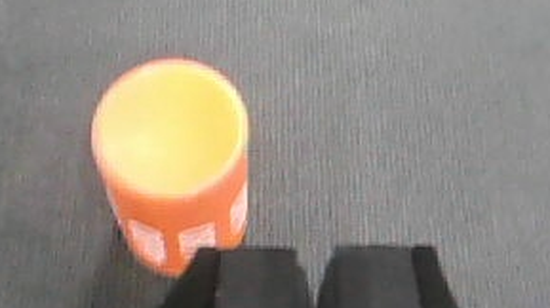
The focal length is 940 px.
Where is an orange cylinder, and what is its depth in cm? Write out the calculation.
Location: (170, 126)
Endpoints: (107, 189), (246, 137)
Apparent size = √((246 − 107)² + (189 − 137)²) = 148 px
Physical size ≈ 4.2 cm
Distance = focal length × physical size ÷ apparent size = 940 × 4.2 ÷ 148 = 26.7 cm
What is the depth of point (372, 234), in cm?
33.3
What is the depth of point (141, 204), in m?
0.270
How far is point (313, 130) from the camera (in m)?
0.353
